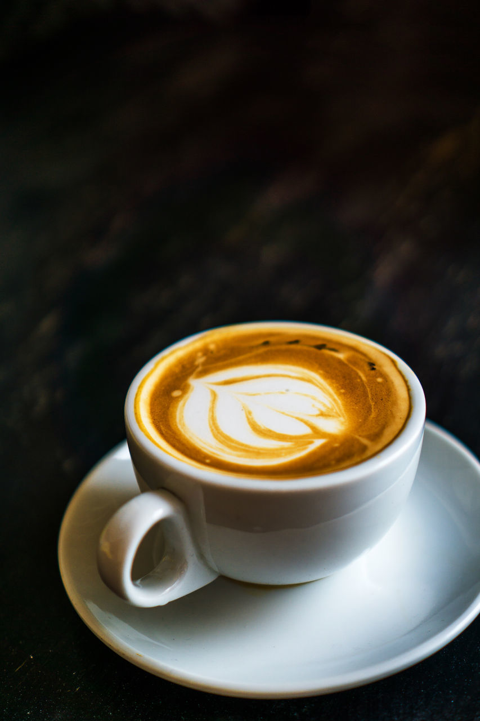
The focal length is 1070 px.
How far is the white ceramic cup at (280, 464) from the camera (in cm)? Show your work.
Edge pixels: (127, 441), (422, 441)
Real size ≈ 8.8 cm
Apparent size = 422 − 127 = 295 px
Distance = focal length × real size / apparent size = 1070 × 8.8 / 295 = 31.9 cm
